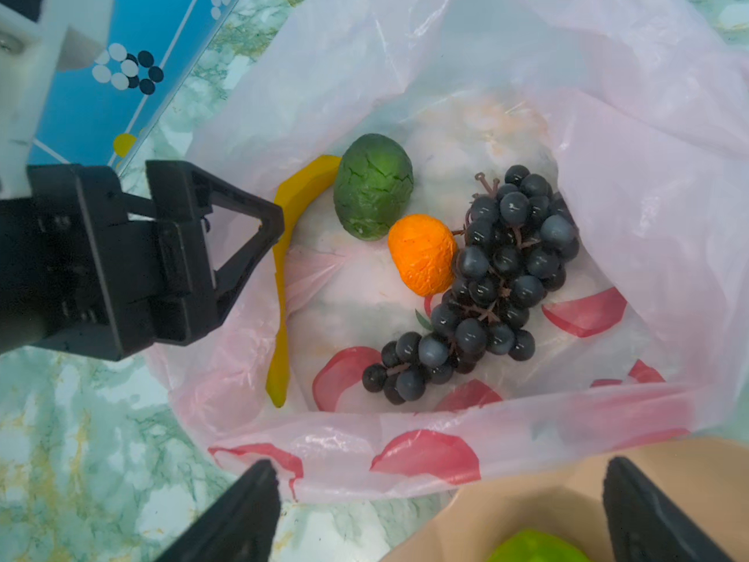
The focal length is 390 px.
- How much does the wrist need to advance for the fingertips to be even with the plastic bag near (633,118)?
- 13.3 cm.
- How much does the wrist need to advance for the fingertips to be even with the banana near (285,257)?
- 22.2 cm.
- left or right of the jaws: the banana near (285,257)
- Left.
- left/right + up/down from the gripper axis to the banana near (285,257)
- 12.1 cm left and 5.2 cm down.
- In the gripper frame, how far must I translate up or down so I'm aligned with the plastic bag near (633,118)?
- 6.1 cm up.
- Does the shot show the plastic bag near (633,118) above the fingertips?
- Yes.
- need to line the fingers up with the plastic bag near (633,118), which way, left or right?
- Right.
